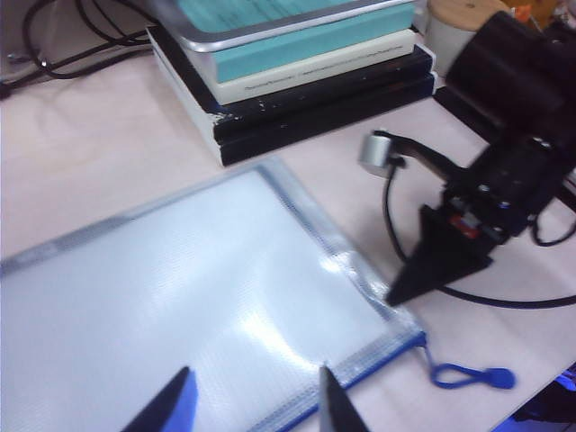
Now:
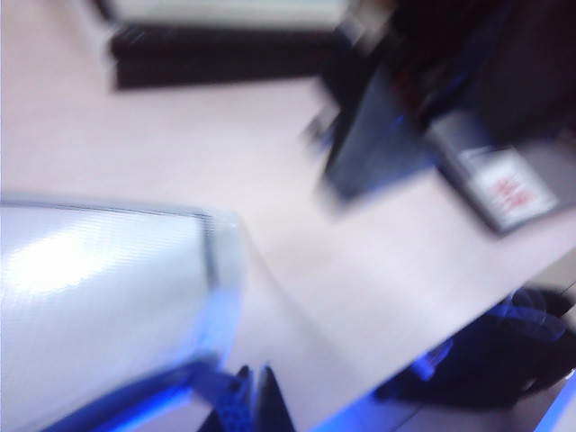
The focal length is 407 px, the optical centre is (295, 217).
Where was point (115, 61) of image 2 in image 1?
[219, 146]
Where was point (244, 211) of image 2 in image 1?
[345, 257]
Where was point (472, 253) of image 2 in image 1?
out of view
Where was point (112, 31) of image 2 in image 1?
[211, 121]
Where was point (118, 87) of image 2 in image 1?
[224, 165]
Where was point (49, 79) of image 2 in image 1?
[169, 171]
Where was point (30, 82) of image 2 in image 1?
[155, 176]
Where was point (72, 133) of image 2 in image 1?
[194, 214]
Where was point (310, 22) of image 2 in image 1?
[378, 62]
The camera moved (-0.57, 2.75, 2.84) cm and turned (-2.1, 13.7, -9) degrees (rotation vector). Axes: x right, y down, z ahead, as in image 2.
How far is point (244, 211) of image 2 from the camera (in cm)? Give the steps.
Same point in image 1: (345, 257)
Lens distortion: small
Corrected for the turn = (345, 257) rotated by (2.1, -13.7, 9) degrees = (242, 242)
Parallax in y = 242 - 211 = 31 px
Pixels from centre = 242 - 217 = 25 px
Depth = (focal length * move down - pixels from centre * move ahead) / parallax = (407 * 2.75 - 25 * 2.84) / 31 = (1119.25 - 71) / 31 = 1048.25 / 31 = 33.8 cm
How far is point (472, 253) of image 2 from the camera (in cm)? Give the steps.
Same point in image 1: out of view, so can't triangulate
Estimated depth ~ 39.2 cm
